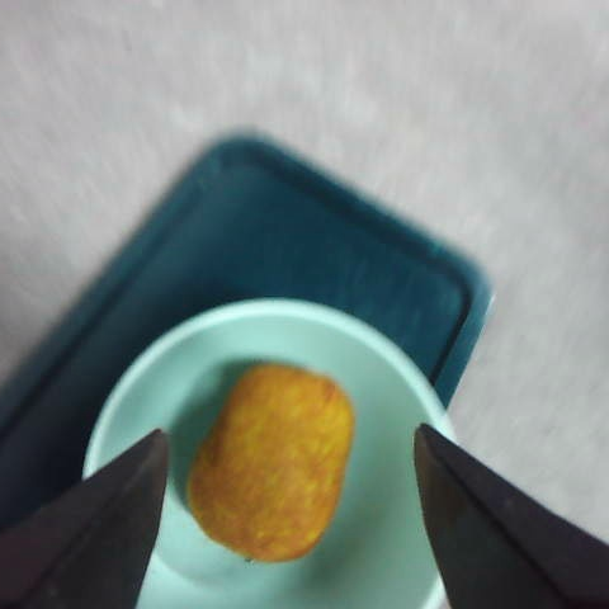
**In the left-right direction, how far is the teal bowl seen at <369, 561> from the fingers? A rough figure will do.**
27 millimetres right.

**State the up/down offset of the teal bowl seen at <369, 561> from the gripper's pointing line in the tool frame. A rough figure will do.**
91 millimetres down.

**What's the camera depth reading for the orange-brown fruit seen at <265, 478>? A rough figure will do.**
Roughly 195 millimetres.

**Please say if the orange-brown fruit seen at <265, 478> is on the left or right of the tool.**
Left.

**Should the arm shift up or down, in the image from its camera, to be aimed at the orange-brown fruit seen at <265, 478>?**
Down.

